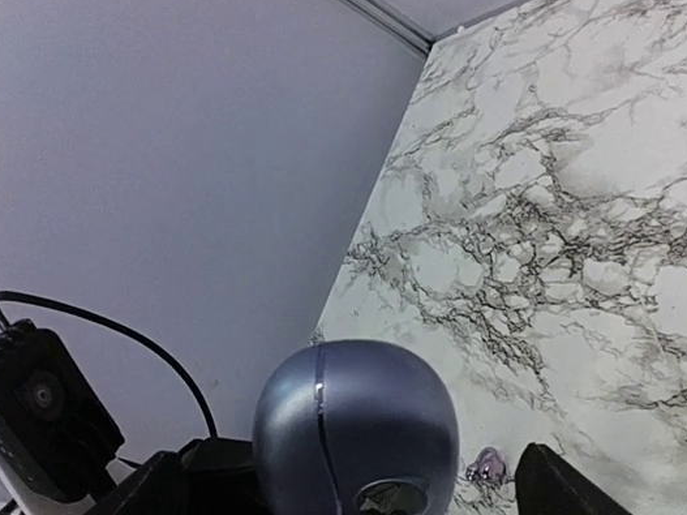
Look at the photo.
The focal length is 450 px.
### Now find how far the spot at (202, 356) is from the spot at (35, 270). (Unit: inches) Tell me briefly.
10.1 in or so.

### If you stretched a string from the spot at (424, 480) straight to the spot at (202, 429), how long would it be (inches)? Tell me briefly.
22.5 in or so.

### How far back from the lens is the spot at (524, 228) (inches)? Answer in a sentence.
The spot at (524, 228) sits about 13.6 in away.

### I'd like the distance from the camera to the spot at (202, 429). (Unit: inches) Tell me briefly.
Close to 22.9 in.

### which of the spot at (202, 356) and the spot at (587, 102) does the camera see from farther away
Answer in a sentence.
The spot at (202, 356) is further away.

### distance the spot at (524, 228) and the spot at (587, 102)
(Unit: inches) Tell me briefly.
4.9 in

